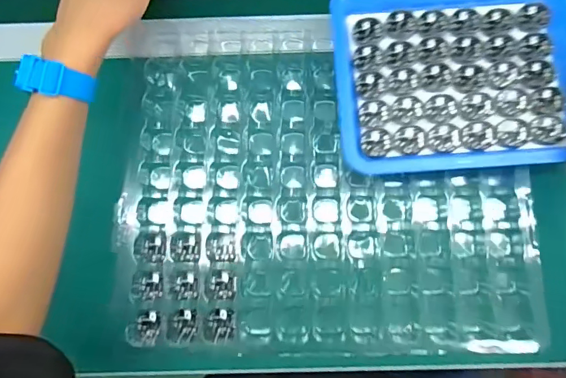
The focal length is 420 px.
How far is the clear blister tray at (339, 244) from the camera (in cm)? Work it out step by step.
Edge pixels: (112, 217), (535, 217)
Actual size ≈ 39.3 cm
Size in pixels = 535 - 112 = 423 px
Distance from the camera = focal length · actual size / size in pixels = 420 · 39.3 / 423 = 39.0 cm
